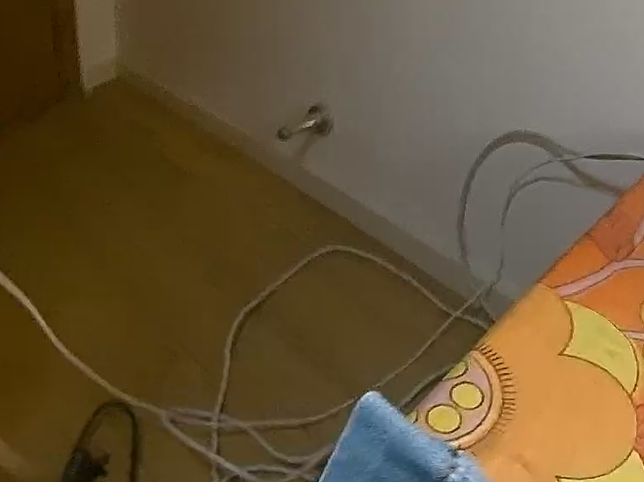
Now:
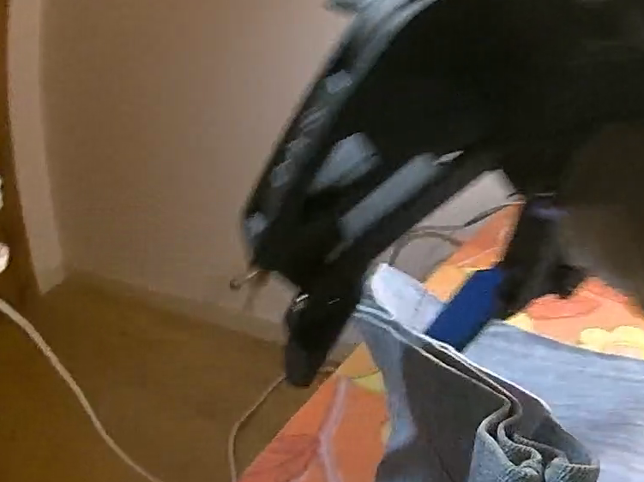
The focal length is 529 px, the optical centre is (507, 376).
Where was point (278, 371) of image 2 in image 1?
[317, 243]
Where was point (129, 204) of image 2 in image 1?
[192, 9]
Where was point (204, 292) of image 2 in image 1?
[255, 126]
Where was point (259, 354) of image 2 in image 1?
[298, 219]
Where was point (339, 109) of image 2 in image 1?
moved
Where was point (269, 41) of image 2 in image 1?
out of view
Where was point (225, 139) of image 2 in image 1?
out of view
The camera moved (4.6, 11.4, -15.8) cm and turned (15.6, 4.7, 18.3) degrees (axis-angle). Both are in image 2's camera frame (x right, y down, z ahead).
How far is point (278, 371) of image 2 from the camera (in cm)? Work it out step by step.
Same point in image 1: (317, 243)
Lens distortion: too large to triangulate
Depth ≈ 81.9 cm
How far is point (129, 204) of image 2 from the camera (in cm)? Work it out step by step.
Same point in image 1: (192, 9)
Lens distortion: too large to triangulate
Depth ≈ 83.8 cm
